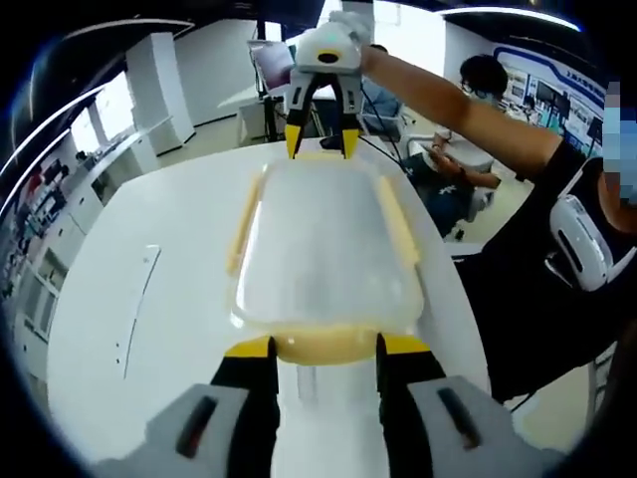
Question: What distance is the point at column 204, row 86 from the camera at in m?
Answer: ~3.114 metres

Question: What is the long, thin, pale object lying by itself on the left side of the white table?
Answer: It is a thin, flat strip that looks like a ruler.

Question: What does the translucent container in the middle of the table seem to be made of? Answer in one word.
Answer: Plastic

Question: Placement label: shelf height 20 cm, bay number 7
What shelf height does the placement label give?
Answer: 20 cm

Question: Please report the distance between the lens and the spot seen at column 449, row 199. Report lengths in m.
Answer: ~0.796 metres

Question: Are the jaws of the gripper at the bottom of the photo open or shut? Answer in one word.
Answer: Open

